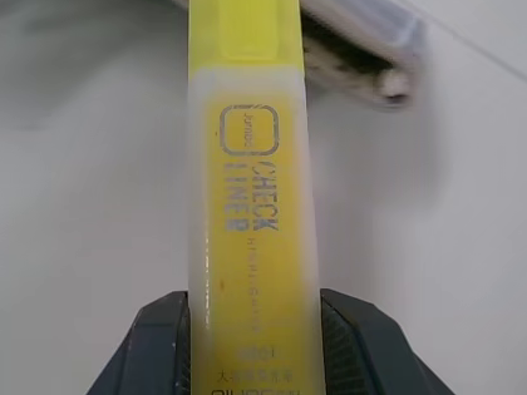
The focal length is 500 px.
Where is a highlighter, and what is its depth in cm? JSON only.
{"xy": [250, 194], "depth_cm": 9.2}
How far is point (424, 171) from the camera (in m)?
0.19
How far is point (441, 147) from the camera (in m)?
0.20
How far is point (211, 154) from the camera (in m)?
0.09
